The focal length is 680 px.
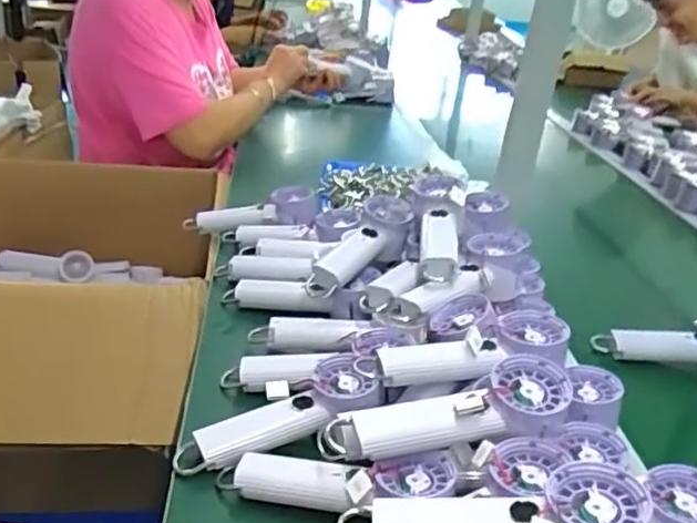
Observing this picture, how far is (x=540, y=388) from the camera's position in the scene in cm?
55.8

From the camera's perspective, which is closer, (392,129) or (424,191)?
(424,191)

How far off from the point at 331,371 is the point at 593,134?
1.431 metres

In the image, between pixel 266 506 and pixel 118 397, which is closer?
pixel 266 506

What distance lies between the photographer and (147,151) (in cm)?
135.3

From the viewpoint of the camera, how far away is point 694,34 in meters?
2.122

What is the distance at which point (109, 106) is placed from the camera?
1318mm

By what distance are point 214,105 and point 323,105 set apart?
61.5 cm

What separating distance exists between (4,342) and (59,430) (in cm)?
13.9

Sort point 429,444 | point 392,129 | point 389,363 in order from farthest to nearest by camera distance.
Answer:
point 392,129, point 389,363, point 429,444

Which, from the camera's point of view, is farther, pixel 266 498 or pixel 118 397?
pixel 118 397

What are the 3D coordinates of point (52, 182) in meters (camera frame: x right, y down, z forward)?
(-0.577, -0.153, 1.304)

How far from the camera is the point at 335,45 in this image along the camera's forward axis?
2.617m

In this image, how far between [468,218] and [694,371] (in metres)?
0.336

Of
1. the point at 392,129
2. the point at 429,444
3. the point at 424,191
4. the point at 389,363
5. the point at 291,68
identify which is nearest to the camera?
the point at 429,444

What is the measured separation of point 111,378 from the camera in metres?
0.899

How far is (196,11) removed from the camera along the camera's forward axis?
4.864 feet

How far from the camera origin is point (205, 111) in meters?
1.317

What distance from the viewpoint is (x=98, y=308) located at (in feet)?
2.855

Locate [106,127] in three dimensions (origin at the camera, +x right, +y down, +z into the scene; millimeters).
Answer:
(-488, -267, 1361)

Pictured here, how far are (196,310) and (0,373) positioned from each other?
272 millimetres

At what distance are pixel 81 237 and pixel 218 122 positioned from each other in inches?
15.09

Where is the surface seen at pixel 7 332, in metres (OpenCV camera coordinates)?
(-0.444, 0.093, 0.855)
